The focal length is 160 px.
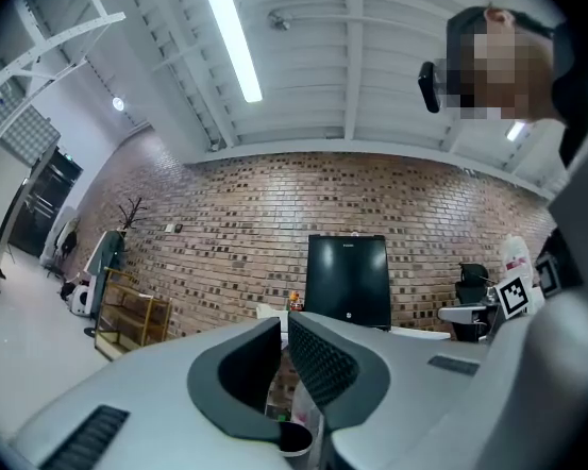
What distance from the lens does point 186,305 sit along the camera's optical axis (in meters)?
1.11

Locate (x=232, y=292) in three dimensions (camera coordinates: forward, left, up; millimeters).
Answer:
(1153, 478, -455)

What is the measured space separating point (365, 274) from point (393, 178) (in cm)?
126.7

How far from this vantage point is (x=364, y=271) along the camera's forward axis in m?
0.76

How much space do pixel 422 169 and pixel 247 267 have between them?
2.12m

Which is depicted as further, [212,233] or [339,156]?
[339,156]

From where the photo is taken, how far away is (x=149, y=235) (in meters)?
1.45

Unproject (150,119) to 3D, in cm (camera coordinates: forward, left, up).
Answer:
(124.8, 169.9, 141.7)

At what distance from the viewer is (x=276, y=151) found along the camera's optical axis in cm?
178.4

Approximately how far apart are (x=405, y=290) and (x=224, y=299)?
1.38 meters

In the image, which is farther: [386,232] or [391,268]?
[386,232]

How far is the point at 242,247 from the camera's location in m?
1.31

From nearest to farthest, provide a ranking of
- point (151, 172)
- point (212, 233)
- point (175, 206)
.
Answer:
point (212, 233) → point (175, 206) → point (151, 172)

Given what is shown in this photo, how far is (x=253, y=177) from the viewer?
1.65 m

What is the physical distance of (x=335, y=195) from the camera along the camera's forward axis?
1.45m

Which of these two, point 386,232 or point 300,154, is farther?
point 300,154

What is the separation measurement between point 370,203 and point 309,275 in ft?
3.21

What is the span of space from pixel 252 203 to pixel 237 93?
4.515 ft

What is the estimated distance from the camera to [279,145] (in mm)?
1830

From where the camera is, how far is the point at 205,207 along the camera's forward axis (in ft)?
5.03

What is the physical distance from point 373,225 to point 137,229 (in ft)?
8.74

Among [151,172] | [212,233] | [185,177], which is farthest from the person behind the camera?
[151,172]

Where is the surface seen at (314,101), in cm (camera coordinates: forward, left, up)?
(154.7, -25.6, 154.6)
